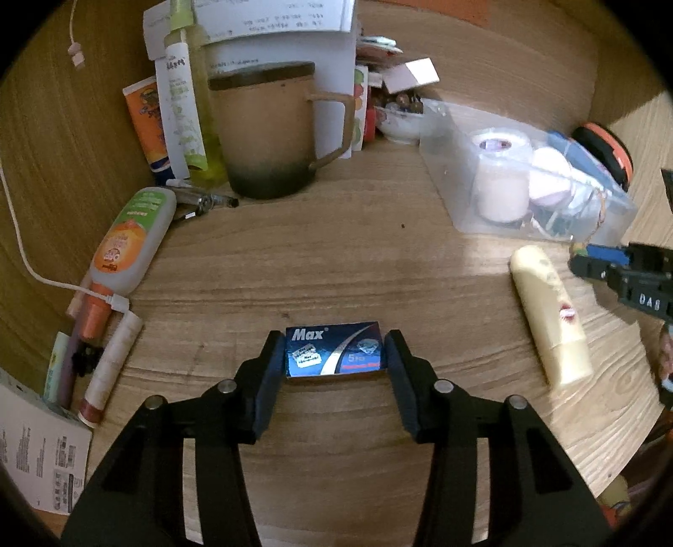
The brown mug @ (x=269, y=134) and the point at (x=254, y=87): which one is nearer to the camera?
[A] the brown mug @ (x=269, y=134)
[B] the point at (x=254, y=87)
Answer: B
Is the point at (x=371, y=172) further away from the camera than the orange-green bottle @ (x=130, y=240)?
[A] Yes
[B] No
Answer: A
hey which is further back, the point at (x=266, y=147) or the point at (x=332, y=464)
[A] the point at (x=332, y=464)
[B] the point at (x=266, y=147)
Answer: B
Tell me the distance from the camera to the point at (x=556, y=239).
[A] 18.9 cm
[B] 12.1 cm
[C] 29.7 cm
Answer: A
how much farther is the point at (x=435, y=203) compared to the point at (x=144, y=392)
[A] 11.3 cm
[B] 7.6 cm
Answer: A
